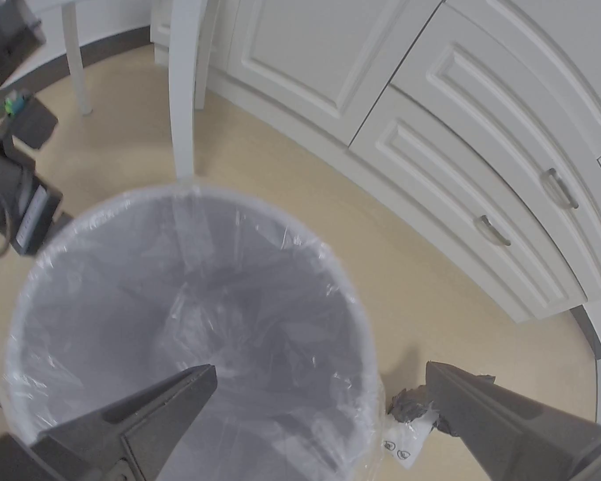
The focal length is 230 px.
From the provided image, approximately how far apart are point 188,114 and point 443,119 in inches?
16.93

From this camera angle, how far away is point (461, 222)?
479mm

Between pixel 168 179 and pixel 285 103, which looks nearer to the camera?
pixel 168 179

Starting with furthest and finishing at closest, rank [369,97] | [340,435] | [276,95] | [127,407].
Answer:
[276,95] > [369,97] > [340,435] > [127,407]

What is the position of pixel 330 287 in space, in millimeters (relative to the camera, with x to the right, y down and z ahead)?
(22, 34, 163)

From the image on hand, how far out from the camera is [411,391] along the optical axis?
11.63 inches

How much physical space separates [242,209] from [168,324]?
0.524 feet

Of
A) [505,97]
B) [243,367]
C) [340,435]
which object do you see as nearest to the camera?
[340,435]

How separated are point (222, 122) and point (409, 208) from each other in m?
0.543

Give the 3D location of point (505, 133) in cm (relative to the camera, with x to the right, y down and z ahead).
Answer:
(37.2, -20.4, 30.7)

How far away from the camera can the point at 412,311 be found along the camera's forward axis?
1.480 feet

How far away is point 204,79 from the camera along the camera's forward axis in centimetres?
49.2

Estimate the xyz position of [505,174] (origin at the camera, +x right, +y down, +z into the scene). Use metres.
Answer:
(0.409, -0.139, 0.349)

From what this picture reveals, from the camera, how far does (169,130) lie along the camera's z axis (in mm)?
496

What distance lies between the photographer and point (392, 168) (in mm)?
498

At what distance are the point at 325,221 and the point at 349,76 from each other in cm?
31.3

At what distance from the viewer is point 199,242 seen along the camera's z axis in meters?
0.190

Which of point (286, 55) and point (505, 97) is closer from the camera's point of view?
point (505, 97)

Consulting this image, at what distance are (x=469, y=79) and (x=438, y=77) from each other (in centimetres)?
5.7

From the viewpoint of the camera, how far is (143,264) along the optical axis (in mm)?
171

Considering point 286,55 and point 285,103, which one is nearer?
point 286,55

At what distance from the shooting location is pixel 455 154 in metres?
0.393

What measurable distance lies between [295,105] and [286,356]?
0.546 metres
